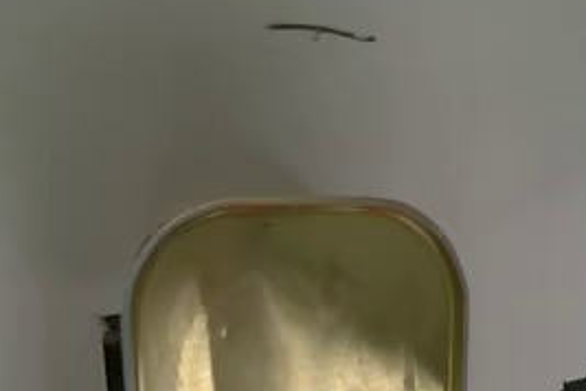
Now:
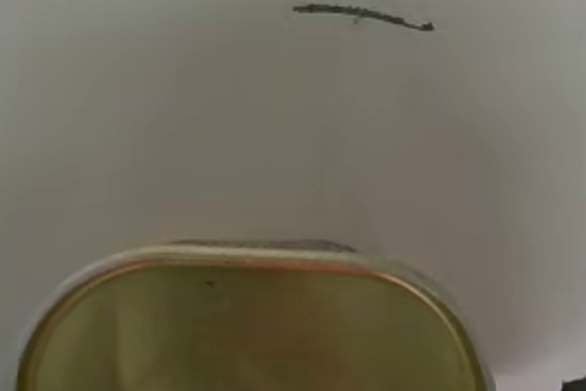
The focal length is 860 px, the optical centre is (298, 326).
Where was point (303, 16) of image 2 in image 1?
[275, 33]
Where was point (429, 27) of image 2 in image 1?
[372, 39]
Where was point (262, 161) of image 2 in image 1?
[250, 147]
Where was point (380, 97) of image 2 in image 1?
[338, 94]
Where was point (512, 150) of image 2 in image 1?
[438, 131]
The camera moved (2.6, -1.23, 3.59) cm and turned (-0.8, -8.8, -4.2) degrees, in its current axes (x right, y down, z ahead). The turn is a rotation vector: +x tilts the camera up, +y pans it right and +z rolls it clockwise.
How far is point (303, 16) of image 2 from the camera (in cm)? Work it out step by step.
Match in image 1: (275, 33)
Lens distortion: small
Without the rotation = (275, 33) rotated by (0.8, 8.8, 4.2) degrees = (430, 21)
Shift in x = 430 - 303 = 127 px
Pixels from centre = 430 - 298 = 132 px
Depth = (focal length * move right - pixels from centre * move ahead) / shift = (860 * 2.6 - 132 * 3.59) / 127 = (2236 - 473.88) / 127 = 1762.12 / 127 = 13.9 cm
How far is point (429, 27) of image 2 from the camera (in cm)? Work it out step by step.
Match in image 1: (372, 39)
Lens distortion: small
Without the rotation = (372, 39) rotated by (0.8, 8.8, 4.2) degrees = (531, 29)
Shift in x = 531 - 429 = 102 px
Pixels from centre = 531 - 298 = 233 px
Depth = (focal length * move right - pixels from centre * move ahead) / shift = (860 * 2.6 - 233 * 3.59) / 102 = (2236 - 836.47) / 102 = 1399.53 / 102 = 13.7 cm
